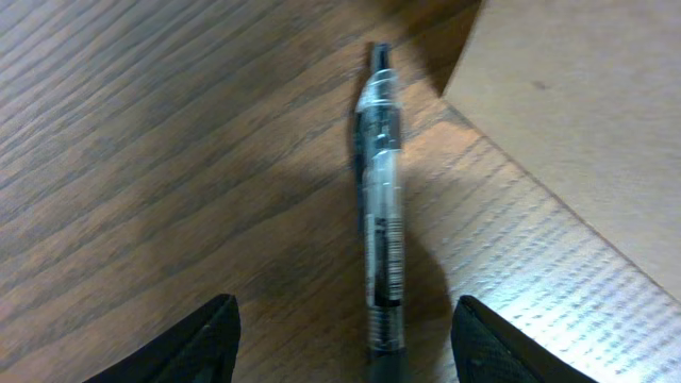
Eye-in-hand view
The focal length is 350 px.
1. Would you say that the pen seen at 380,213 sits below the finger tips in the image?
No.
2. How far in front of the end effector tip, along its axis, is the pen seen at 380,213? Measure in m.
0.015 m.
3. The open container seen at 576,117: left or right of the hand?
Right.
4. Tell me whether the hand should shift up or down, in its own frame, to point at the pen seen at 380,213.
Up.
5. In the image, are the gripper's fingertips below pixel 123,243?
Yes.
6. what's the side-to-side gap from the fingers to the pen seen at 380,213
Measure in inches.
Right by 0.4 in.
